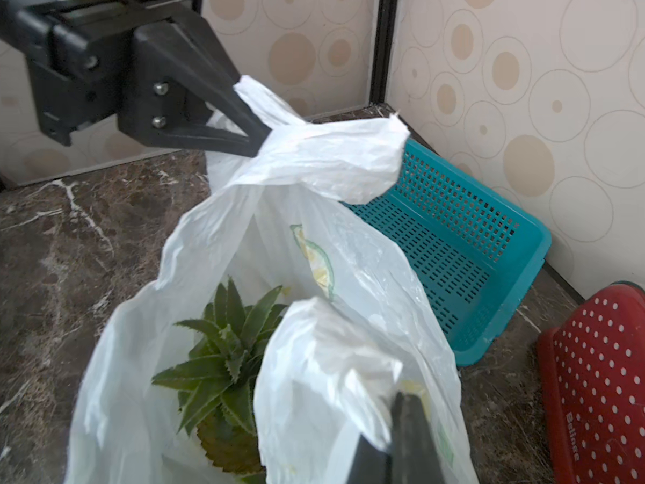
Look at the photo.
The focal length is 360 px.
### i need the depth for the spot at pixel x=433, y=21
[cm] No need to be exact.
~65 cm

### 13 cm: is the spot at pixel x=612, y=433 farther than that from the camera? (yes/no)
yes

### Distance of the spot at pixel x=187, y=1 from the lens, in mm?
~223 mm

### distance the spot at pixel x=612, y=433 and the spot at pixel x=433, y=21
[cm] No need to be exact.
~68 cm

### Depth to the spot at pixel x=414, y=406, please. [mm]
~87 mm

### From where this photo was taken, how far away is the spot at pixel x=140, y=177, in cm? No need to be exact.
~68 cm

